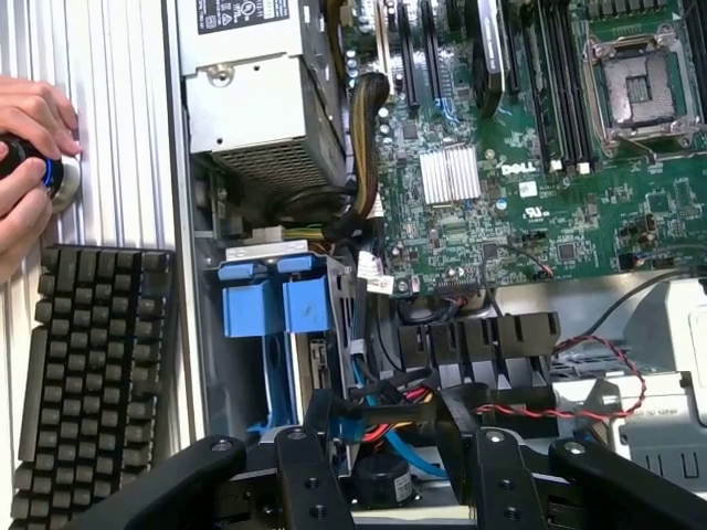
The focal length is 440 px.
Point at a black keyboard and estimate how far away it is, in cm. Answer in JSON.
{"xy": [99, 350], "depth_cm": 37.5}
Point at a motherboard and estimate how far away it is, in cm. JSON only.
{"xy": [541, 131], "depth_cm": 34.8}
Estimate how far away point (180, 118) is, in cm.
22.7
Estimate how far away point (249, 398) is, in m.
0.275
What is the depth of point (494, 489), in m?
0.080
